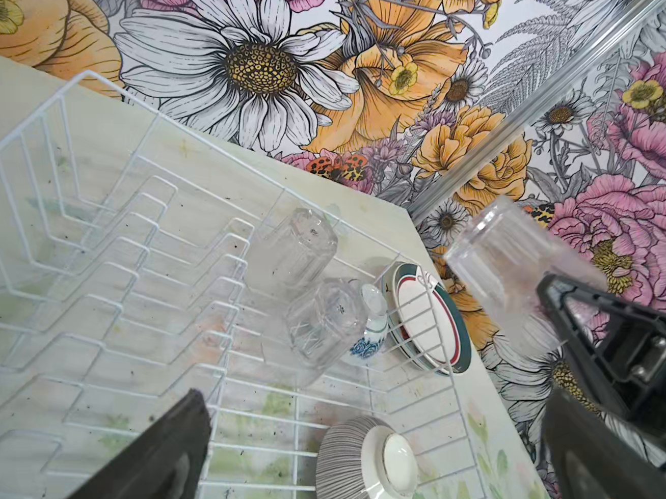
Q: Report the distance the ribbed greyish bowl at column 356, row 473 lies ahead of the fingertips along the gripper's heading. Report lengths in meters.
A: 0.118 meters along the approach axis.
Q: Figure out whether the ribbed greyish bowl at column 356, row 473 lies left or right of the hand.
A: Hmm, left.
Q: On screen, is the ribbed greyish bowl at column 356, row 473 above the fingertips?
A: No.
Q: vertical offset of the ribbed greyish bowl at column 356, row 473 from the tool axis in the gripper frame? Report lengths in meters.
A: It's 0.244 meters down in the gripper's frame.
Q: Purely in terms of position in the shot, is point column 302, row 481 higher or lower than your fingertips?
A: Point column 302, row 481 is lower in the shot.
